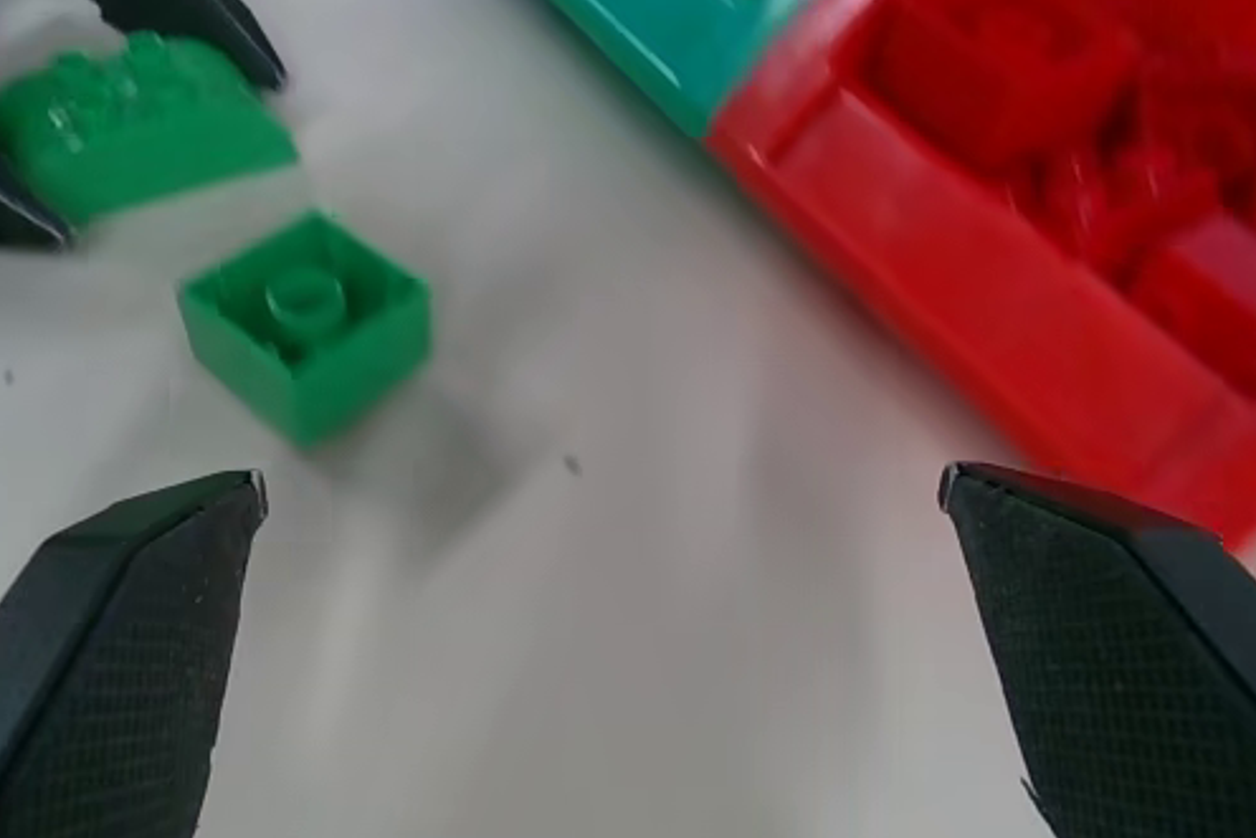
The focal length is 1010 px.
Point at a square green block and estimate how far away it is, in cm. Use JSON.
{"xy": [307, 320], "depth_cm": 17.0}
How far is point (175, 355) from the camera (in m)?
0.20
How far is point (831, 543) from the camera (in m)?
0.18
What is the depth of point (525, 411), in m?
0.20
